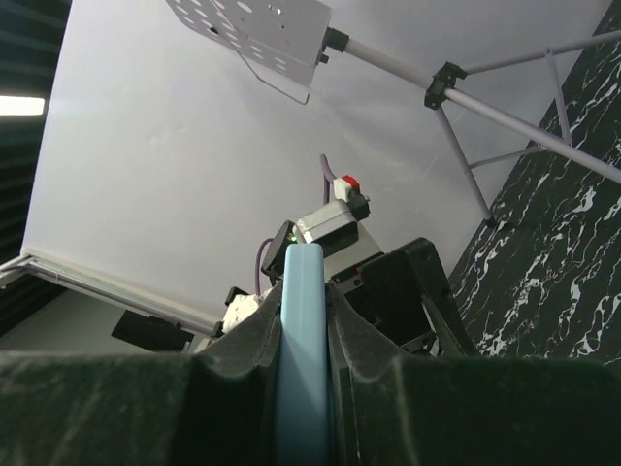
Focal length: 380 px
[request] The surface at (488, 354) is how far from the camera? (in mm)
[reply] About 623 millimetres from the camera.
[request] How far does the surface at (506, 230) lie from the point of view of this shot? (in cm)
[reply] Estimated at 71 centimetres.
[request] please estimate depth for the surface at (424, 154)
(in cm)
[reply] It's roughly 81 centimetres from the lens.
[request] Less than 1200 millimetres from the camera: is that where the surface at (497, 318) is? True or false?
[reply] true
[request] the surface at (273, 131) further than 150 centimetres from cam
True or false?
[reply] false
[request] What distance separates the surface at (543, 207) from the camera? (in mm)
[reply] Estimated at 635 millimetres.
